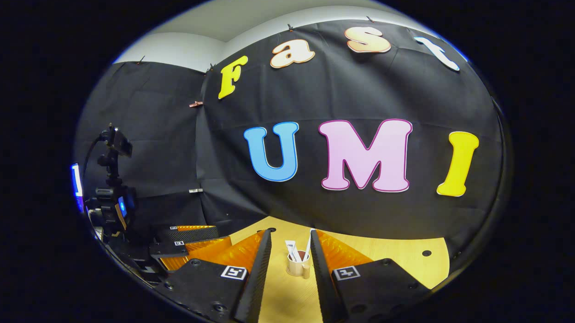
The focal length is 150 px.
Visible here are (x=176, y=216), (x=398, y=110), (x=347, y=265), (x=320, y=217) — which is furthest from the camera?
(x=176, y=216)

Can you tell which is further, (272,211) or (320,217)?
(272,211)

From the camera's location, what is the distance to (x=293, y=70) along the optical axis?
0.60m

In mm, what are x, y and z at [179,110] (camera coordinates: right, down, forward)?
(-809, -439, 829)

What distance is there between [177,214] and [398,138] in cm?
140.2

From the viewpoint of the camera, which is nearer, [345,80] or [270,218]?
[345,80]

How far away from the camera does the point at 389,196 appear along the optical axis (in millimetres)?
470

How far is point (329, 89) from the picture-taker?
53.5 cm

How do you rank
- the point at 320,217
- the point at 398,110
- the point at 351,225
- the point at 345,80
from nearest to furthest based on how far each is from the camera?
1. the point at 398,110
2. the point at 345,80
3. the point at 351,225
4. the point at 320,217

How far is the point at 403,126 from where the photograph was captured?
1.341 ft

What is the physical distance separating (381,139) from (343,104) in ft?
0.70

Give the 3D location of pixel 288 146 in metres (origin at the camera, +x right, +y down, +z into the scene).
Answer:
(0.005, -0.077, 0.667)

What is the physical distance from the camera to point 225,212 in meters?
1.00

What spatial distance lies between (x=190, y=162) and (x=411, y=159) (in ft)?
4.23

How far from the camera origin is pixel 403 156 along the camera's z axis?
424 millimetres

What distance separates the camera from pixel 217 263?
0.07 meters

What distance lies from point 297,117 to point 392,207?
1.965 feet

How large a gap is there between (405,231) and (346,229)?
311 millimetres

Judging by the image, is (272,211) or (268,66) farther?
(272,211)

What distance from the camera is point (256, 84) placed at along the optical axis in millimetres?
709

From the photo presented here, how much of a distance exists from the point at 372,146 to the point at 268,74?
25.71 inches

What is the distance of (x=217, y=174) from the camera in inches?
39.32

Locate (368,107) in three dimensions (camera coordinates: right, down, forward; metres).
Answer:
(0.308, -0.238, 0.471)
